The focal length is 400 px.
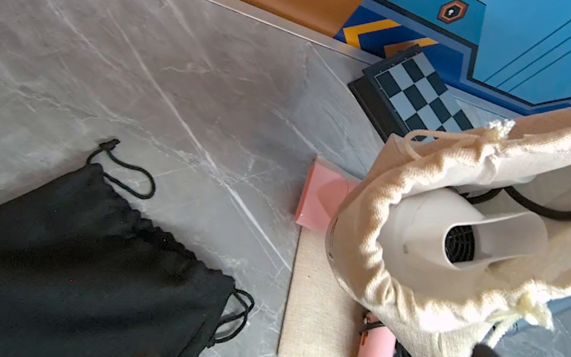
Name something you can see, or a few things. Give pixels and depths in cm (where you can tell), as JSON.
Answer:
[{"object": "white hair dryer", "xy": [437, 230]}, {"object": "cream drawstring bag", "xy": [560, 162], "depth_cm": 16.0}]

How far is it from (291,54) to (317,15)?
9.5cm

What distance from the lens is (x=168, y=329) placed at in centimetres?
33.0

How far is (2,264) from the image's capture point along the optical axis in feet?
0.939

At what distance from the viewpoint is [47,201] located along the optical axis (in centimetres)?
32.5

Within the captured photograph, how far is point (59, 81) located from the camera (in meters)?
0.383

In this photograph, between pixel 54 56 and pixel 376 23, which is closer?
pixel 54 56

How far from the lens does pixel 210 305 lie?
0.339 m

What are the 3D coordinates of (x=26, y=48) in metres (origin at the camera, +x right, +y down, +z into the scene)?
(-0.237, -0.114, 0.379)

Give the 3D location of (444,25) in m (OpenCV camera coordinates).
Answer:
(0.253, -0.228, 0.594)

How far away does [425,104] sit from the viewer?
57.4cm

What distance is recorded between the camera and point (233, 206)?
41.9 centimetres

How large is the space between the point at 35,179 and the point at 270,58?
0.950 feet

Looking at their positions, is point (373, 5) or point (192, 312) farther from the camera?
point (373, 5)

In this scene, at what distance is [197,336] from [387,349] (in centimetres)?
18.0

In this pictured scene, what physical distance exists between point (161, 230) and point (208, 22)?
0.830 feet

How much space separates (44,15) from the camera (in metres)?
0.397
